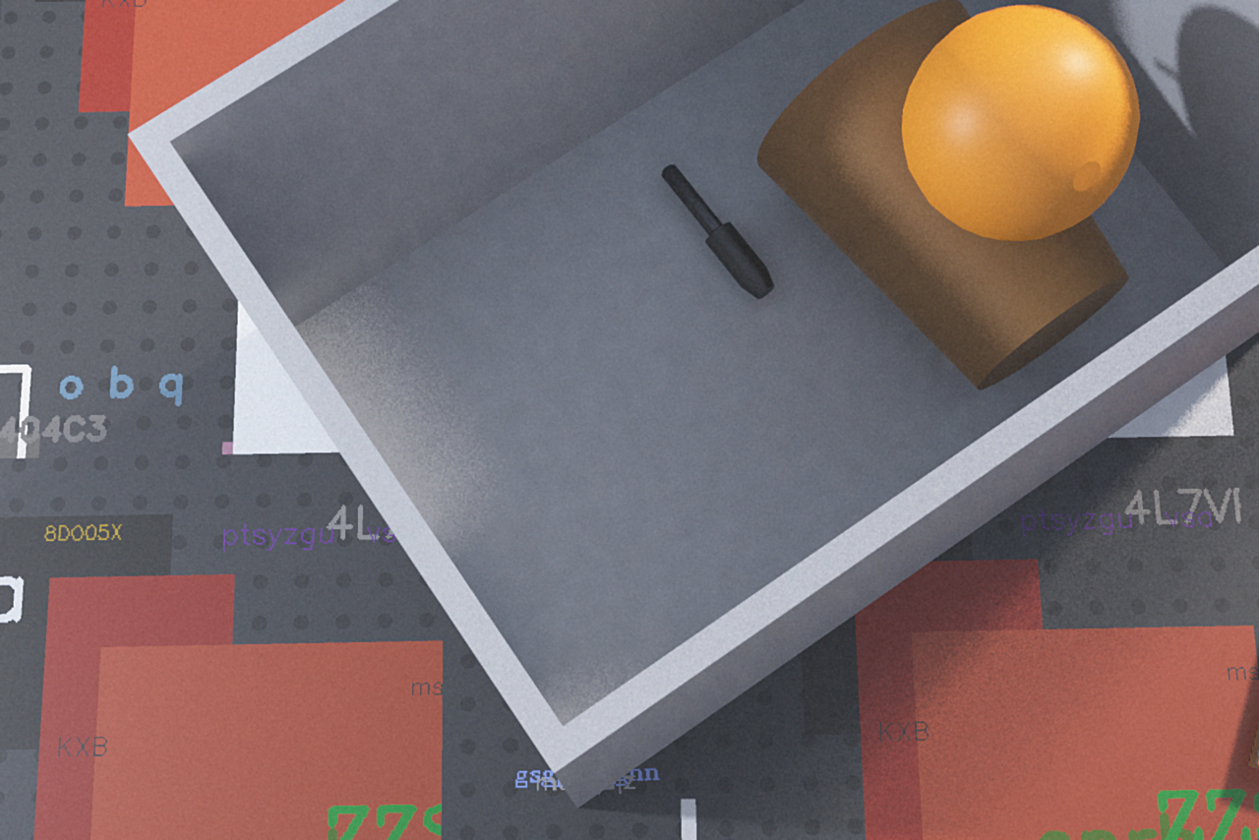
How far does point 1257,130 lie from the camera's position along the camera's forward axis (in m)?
0.580

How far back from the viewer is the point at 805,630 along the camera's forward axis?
1.784 ft

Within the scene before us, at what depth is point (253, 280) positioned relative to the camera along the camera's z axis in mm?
475

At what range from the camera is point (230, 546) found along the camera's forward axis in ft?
2.067

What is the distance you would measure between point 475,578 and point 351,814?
0.286 feet

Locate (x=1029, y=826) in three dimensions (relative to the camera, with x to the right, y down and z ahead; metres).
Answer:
(0.131, 0.133, 0.605)

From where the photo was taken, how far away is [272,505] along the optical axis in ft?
2.079

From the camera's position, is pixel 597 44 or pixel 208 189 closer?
pixel 208 189

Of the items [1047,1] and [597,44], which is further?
[1047,1]

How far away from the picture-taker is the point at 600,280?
0.650 metres

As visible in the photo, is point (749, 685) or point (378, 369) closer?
point (749, 685)

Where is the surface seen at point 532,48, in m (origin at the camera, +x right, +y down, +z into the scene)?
(-0.030, -0.114, 0.571)

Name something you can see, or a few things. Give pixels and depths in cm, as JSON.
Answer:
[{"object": "plug", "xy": [722, 238], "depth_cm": 64.2}]

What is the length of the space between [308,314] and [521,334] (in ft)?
0.244

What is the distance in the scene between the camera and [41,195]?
663mm

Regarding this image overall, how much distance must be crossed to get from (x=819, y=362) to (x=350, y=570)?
6.93 inches

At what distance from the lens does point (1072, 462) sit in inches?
25.02

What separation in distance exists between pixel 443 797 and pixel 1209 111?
1.098 feet
